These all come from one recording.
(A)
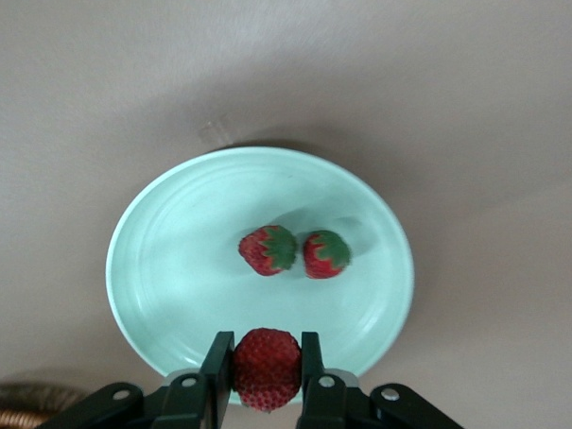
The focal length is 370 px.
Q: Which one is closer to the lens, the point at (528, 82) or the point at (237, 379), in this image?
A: the point at (237, 379)
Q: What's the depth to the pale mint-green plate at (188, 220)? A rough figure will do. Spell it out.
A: twenty-four centimetres
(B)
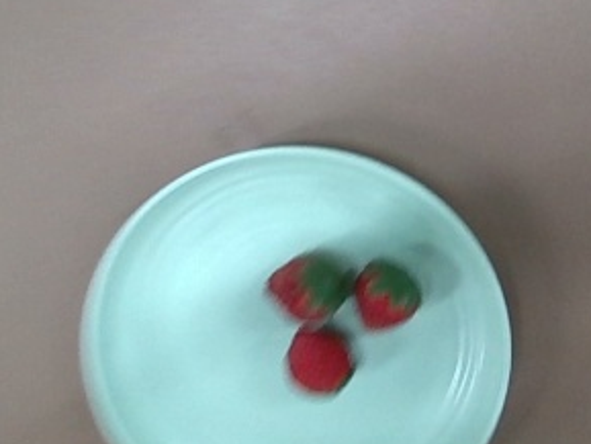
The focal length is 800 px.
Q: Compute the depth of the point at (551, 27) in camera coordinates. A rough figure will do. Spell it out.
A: thirty-five centimetres
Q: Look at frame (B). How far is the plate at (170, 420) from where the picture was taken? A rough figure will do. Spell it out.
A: forty centimetres
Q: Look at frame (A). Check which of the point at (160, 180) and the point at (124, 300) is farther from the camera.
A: the point at (124, 300)
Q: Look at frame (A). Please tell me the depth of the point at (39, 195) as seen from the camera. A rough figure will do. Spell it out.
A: twenty-four centimetres
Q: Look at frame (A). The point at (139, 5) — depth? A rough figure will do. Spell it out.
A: twenty centimetres
